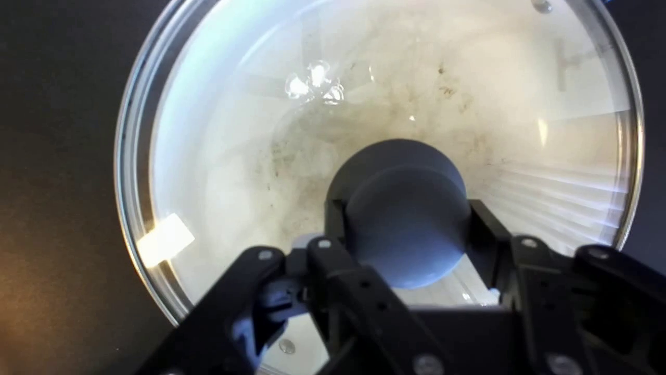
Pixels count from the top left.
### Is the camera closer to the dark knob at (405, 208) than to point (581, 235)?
Yes

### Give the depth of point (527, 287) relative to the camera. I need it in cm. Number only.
9.6

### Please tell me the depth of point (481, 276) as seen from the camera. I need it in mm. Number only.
146

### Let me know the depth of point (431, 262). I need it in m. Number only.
0.154

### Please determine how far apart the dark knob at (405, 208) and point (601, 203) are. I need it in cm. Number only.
13.8

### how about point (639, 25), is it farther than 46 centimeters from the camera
No

